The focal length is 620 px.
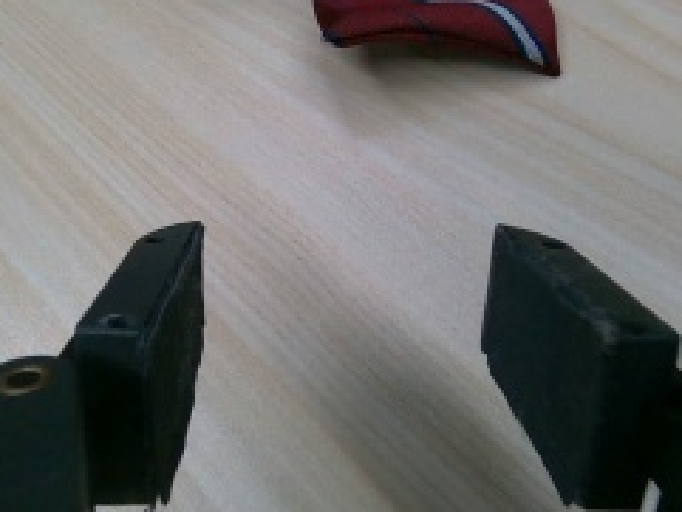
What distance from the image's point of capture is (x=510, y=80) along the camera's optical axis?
0.159 meters

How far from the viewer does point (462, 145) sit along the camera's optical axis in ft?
0.505

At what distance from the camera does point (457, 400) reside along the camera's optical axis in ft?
0.434

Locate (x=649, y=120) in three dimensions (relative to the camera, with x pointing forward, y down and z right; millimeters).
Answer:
(151, -33, 73)

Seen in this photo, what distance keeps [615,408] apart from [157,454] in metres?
0.053

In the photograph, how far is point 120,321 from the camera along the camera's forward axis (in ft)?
0.230

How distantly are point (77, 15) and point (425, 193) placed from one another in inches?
4.94

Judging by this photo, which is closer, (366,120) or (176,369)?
(176,369)

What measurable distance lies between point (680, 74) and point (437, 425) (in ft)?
0.341

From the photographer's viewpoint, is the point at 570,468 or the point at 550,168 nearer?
the point at 570,468

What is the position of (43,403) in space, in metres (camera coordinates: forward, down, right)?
(0.061, 0.015, -0.030)

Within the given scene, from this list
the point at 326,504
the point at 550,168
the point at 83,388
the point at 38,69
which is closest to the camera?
the point at 83,388

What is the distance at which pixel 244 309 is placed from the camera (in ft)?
0.473

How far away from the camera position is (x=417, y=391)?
13.4cm

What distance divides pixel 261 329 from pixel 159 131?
0.065m

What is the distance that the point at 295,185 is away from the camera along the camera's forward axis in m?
0.155

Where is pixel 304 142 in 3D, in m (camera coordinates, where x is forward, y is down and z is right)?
(0.159, -0.030, -0.010)

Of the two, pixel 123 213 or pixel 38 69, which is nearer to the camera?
pixel 123 213

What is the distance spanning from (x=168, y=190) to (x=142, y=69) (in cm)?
4.3

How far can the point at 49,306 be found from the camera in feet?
0.488

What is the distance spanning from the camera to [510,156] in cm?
15.1

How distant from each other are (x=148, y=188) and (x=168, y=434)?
9.6 cm

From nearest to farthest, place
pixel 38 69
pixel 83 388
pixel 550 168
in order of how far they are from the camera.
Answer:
pixel 83 388 < pixel 550 168 < pixel 38 69
